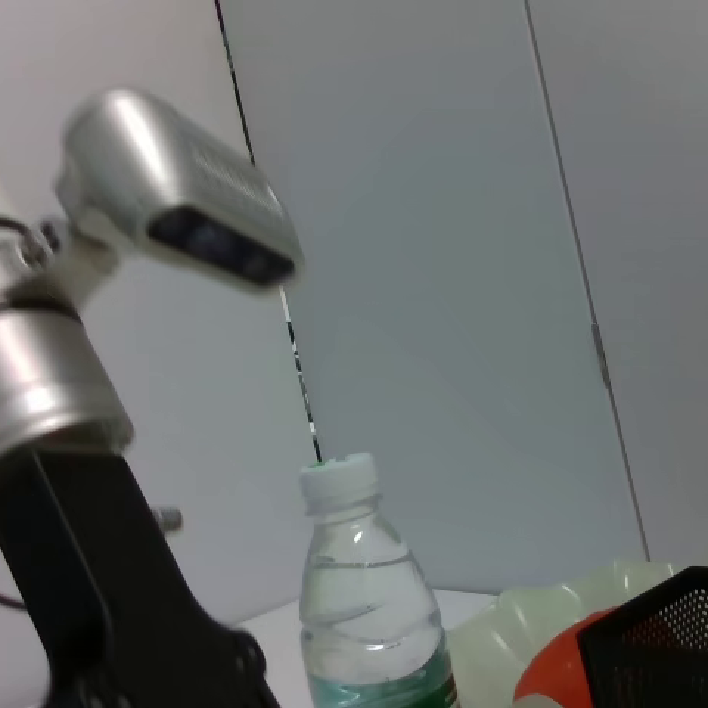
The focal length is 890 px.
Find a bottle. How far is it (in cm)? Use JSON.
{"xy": [366, 621], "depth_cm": 35.4}
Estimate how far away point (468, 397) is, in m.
0.760
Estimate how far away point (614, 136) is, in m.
0.603
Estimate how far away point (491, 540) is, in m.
0.769
